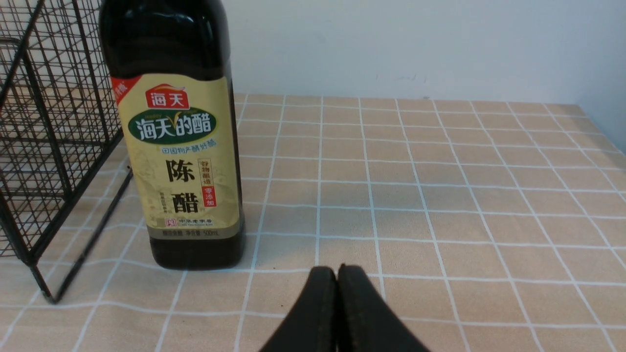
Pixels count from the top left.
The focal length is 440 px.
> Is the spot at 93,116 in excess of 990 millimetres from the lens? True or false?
false
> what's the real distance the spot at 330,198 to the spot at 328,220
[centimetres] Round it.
3
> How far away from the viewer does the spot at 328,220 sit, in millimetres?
384
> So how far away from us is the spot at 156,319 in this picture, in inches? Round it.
12
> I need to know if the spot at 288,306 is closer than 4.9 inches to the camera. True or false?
false
